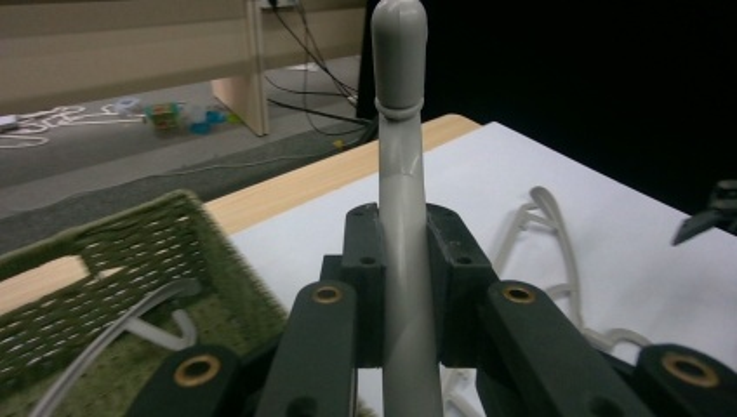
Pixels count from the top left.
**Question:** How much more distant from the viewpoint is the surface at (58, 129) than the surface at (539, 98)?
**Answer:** Approximately 67.1 centimetres.

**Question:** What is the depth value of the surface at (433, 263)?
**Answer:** Approximately 9.0 centimetres.

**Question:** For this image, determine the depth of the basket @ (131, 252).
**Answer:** Approximately 31.6 centimetres.

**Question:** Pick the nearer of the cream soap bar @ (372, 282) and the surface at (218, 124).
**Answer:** I can't see the cream soap bar here.

